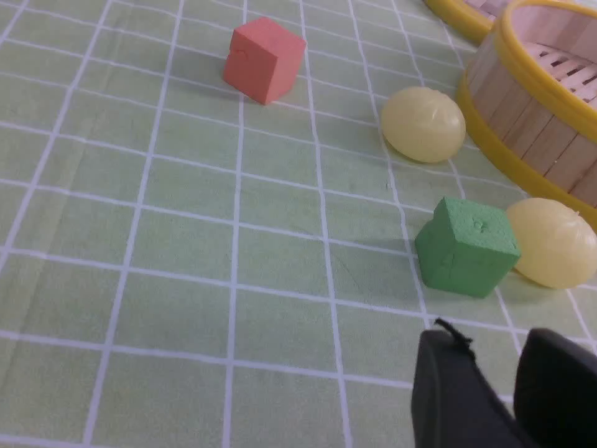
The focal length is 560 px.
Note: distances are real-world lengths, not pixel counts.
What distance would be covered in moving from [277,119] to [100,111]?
0.352 feet

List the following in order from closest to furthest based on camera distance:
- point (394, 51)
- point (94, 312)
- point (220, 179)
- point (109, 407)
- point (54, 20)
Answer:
point (109, 407), point (94, 312), point (220, 179), point (54, 20), point (394, 51)

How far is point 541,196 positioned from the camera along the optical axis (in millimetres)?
381

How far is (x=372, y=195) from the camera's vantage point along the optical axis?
33.0 cm

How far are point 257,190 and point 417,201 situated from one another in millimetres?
100

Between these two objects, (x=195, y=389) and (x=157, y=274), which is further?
(x=157, y=274)

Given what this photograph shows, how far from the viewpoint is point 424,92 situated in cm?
36.1

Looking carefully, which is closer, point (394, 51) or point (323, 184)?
point (323, 184)

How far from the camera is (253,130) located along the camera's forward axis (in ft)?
1.110

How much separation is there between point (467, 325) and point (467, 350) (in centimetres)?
18.3

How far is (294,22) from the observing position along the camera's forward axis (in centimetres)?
45.9

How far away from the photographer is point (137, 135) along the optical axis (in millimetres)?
302

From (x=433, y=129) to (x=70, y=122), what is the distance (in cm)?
21.1

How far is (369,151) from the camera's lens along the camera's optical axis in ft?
1.184

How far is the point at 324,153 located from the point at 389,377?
5.96 inches

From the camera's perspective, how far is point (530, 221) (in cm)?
30.7

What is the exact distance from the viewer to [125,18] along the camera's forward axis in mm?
381

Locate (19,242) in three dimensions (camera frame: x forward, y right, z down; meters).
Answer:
(0.230, -0.117, 0.008)

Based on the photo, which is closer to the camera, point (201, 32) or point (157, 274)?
point (157, 274)

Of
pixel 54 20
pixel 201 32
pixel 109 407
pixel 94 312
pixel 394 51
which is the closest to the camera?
pixel 109 407

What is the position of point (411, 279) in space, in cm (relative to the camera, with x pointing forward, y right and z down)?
(29.1, 5.8, 2.8)

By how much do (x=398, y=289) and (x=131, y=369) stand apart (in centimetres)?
13.7

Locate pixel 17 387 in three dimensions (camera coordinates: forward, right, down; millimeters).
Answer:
(189, -96, 56)
